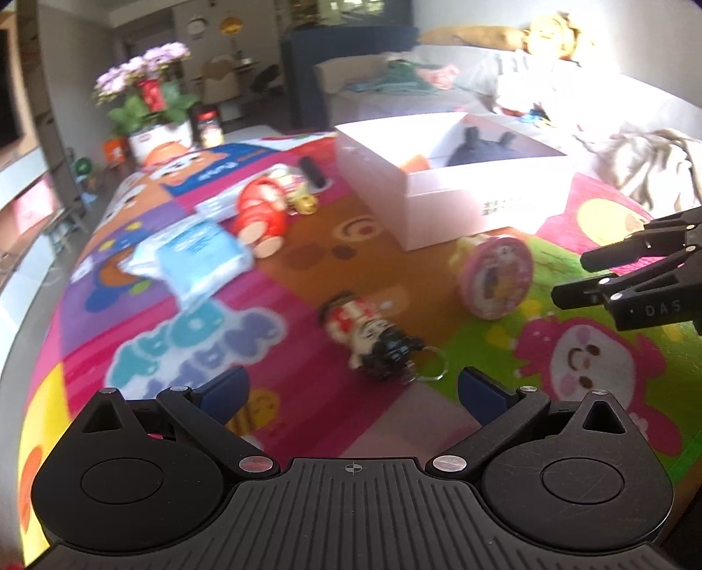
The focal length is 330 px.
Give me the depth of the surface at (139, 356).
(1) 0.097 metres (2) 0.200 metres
2
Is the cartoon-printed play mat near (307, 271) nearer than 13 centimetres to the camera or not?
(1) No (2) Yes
1
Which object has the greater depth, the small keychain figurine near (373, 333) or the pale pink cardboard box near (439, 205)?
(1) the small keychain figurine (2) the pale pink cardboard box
2
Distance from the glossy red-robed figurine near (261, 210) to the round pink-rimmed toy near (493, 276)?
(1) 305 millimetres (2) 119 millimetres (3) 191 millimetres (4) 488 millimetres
3
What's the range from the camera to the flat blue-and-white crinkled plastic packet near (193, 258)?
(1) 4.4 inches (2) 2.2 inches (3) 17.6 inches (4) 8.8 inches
4
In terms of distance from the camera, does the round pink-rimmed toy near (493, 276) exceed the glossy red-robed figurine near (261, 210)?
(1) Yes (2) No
2
